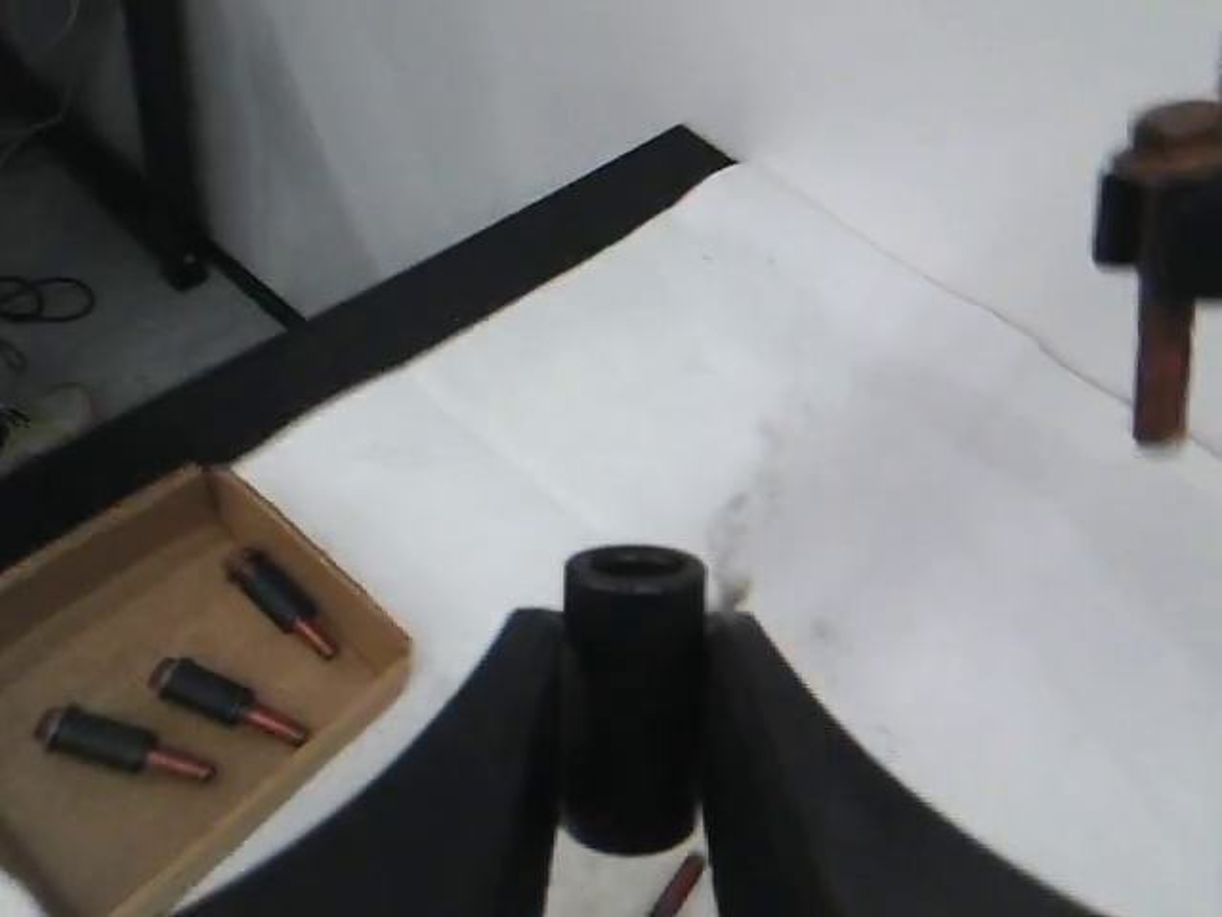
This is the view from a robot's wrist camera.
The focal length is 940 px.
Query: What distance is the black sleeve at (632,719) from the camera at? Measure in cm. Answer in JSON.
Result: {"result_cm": 11}
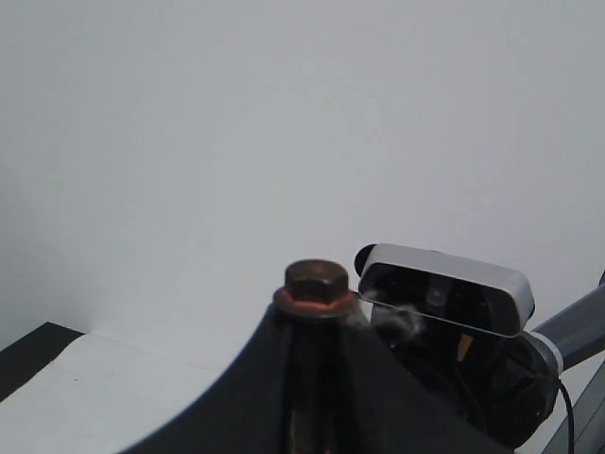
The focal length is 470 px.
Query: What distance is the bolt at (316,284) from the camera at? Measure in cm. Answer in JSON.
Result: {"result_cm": 10}
